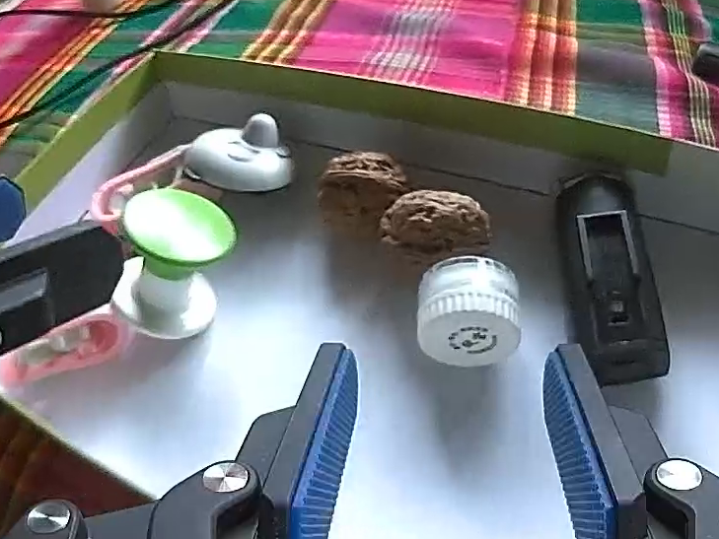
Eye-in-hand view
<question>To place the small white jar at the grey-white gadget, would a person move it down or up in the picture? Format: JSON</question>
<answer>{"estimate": "up"}</answer>
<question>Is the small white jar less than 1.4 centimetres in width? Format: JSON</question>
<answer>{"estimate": false}</answer>
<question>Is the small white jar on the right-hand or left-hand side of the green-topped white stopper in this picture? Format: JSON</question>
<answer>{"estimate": "right"}</answer>
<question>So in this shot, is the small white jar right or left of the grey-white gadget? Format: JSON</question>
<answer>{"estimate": "right"}</answer>
